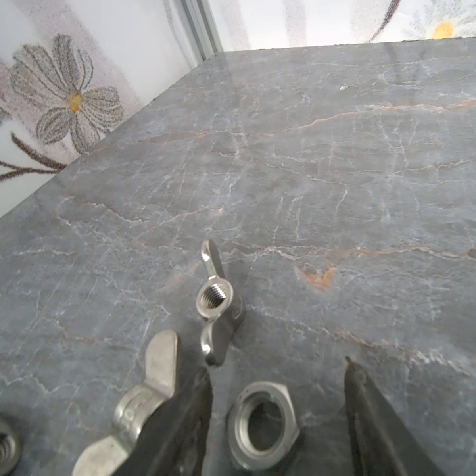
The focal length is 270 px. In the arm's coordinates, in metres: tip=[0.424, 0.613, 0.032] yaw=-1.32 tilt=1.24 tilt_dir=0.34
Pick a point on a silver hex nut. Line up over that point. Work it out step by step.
Silver hex nut: at (263, 425)
Where the gripper would land: (277, 386)
Gap right in the picture ~ -0.008 m
Gap up in the picture ~ -0.009 m
Picture right, in the arm's axes = (cos(yaw), sin(yaw)) = (cos(-1.32), sin(-1.32)) = (0.248, -0.969)
Picture up, in the arm's axes = (-sin(yaw), cos(yaw)) = (0.969, 0.248)
Move = gap right * picture right + gap up * picture up = -0.008 * (0.248, -0.969) + (-0.009) * (0.969, 0.248) = (-0.011, 0.006) m
Target = tip + move = (0.424, 0.613) + (-0.011, 0.006) = (0.413, 0.619) m
Length of the move = sqrt((-0.011)**2 + 0.006**2) = 0.013 m
Lined up already (within 0.02 m)? 0.013 < 0.02, so yes
